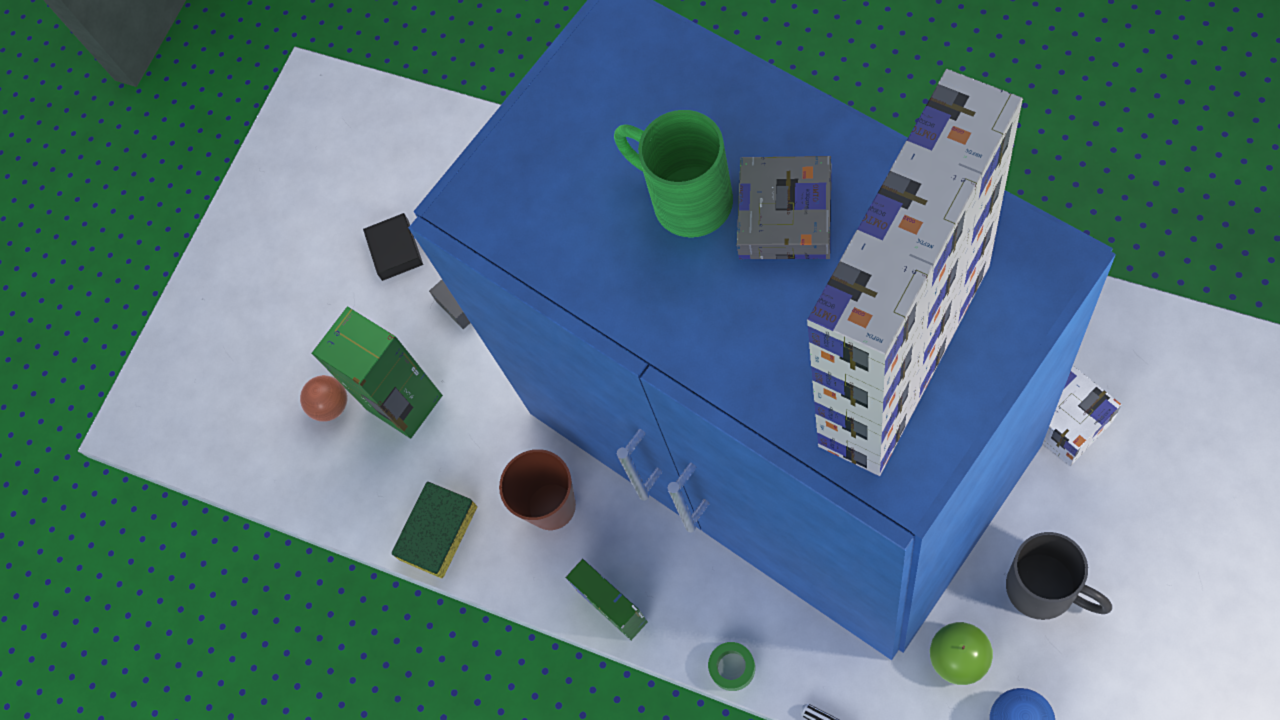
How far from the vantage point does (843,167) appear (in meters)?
1.211

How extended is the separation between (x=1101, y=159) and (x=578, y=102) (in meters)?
1.426

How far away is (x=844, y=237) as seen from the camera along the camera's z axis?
1.187 m

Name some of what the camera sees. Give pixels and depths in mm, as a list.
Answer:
- box (392, 247): 1805 mm

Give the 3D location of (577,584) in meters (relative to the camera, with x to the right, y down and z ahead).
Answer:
(-0.069, 0.246, 1.557)

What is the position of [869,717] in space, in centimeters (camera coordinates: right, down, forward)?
(24.8, 38.6, 153.4)

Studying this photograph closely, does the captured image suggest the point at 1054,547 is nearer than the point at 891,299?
No

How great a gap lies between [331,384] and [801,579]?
62.3 centimetres

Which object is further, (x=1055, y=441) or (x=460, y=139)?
(x=460, y=139)

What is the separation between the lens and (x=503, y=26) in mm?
2695

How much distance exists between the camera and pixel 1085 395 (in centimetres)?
156.5

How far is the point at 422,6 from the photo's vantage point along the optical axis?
2.739m

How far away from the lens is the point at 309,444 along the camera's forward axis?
1.746 metres

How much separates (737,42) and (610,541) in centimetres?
126.4

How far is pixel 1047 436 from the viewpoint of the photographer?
1586 mm

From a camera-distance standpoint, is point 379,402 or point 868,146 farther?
point 379,402

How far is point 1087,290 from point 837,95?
1459 millimetres

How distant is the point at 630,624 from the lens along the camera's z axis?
1.552 m
